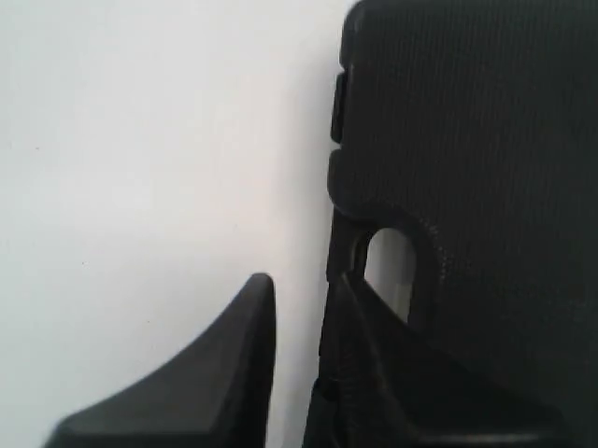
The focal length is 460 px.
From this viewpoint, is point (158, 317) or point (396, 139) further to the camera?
point (158, 317)

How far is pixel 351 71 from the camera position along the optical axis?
15.8 cm

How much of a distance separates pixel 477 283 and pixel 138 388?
0.108 m

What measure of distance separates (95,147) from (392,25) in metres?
0.202

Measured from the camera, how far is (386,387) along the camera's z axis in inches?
3.05

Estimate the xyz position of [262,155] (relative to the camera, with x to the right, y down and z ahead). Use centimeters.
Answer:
(-1.9, -2.6, 23.7)

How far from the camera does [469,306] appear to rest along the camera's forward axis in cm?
14.4

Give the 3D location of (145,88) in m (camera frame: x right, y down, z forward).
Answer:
(-0.087, -0.066, 0.263)

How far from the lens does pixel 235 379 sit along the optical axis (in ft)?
0.264

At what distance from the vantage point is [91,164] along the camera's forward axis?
282mm

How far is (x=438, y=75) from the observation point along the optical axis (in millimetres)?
145

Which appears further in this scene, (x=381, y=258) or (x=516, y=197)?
(x=381, y=258)

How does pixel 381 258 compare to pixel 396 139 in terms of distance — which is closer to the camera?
pixel 396 139

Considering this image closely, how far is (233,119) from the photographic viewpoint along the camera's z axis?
243mm

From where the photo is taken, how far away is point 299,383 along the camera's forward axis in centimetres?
23.4

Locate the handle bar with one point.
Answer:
(336, 253)

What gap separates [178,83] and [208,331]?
7.69 inches
